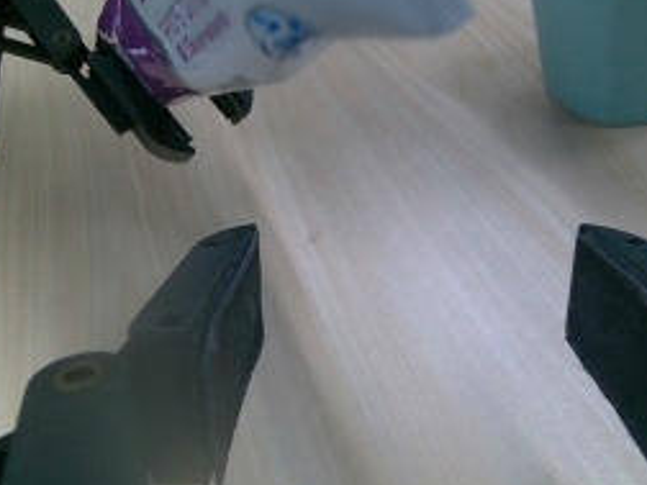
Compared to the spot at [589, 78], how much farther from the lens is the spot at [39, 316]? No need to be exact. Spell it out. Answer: two inches
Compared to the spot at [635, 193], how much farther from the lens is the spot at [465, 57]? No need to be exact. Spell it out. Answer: three inches
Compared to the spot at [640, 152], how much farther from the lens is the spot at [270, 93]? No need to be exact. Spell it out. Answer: four inches
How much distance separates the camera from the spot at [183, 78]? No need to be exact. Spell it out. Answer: five inches
